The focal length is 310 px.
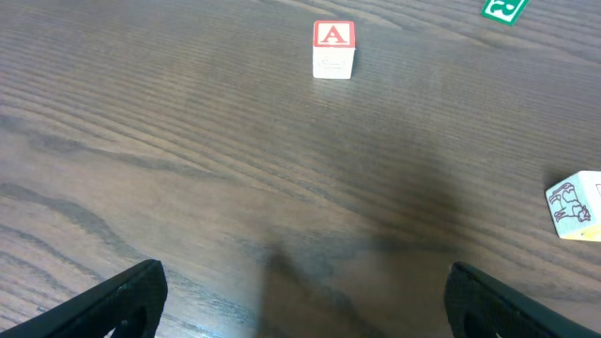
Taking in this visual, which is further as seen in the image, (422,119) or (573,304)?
(422,119)

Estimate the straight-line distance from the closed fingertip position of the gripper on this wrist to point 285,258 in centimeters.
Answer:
8.6

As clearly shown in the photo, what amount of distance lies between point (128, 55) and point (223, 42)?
83 mm

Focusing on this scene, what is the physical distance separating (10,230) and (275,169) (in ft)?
0.56

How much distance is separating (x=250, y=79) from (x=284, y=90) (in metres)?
0.03

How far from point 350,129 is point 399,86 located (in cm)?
5.6

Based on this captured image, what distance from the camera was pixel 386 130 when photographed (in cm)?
21.7

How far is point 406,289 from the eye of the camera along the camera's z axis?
6.67 inches

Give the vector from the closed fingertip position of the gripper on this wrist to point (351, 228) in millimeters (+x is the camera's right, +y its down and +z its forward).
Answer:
(31, 2, 91)

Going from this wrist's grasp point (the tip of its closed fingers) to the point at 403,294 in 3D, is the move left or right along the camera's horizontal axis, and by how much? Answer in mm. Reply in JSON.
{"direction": "right", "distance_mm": 57}

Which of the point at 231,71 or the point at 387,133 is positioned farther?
the point at 231,71

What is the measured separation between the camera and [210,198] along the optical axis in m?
0.20

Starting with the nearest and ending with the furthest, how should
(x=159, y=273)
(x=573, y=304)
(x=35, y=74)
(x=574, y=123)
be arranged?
(x=159, y=273) < (x=573, y=304) < (x=574, y=123) < (x=35, y=74)

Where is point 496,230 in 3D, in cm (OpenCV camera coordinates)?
(11.7, 3.7, 18.3)

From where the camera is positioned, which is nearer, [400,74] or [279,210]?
[279,210]

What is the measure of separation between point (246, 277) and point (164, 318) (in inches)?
1.91

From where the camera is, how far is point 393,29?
26.6 cm

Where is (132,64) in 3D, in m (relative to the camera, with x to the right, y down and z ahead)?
(-0.143, -0.089, 0.255)

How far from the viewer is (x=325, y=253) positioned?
0.18 metres

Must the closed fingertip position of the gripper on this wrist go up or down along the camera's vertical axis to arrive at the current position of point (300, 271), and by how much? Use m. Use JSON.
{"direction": "down", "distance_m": 0.025}

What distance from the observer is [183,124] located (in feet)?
0.74

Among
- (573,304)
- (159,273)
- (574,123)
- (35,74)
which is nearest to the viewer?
(159,273)

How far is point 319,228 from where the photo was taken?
0.19 meters

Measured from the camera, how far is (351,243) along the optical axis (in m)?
0.18

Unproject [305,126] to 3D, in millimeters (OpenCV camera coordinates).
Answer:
(2, -31, 221)

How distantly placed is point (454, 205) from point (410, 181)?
0.03 metres

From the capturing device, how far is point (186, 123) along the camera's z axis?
225 mm
